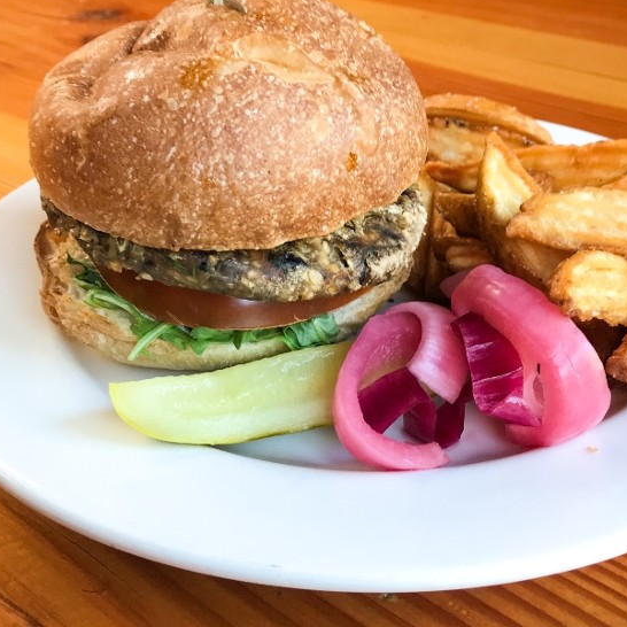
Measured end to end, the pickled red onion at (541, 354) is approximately 5 cm.
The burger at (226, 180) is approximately 12 cm in width.
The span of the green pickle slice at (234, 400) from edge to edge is 2 cm.
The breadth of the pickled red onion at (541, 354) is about 3 cm.
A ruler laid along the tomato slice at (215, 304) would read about 7 cm.
